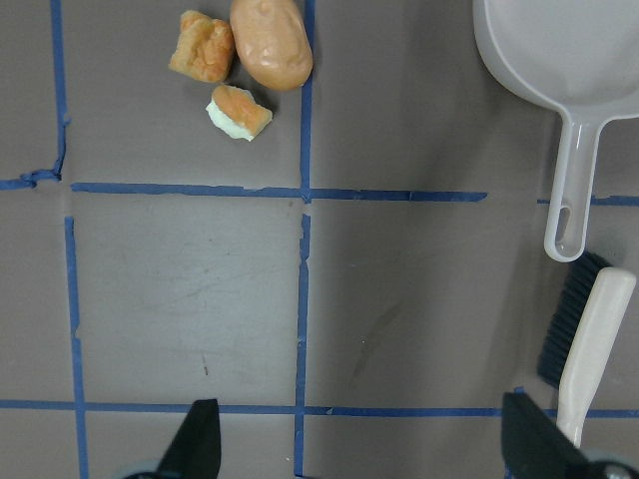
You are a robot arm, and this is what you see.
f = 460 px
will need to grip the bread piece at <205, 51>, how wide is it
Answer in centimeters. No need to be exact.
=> Roughly 5 cm.
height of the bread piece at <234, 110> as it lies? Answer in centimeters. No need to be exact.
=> Roughly 4 cm.
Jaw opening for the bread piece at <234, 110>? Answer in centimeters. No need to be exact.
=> Roughly 5 cm.
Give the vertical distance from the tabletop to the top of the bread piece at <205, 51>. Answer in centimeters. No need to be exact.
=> Roughly 4 cm.
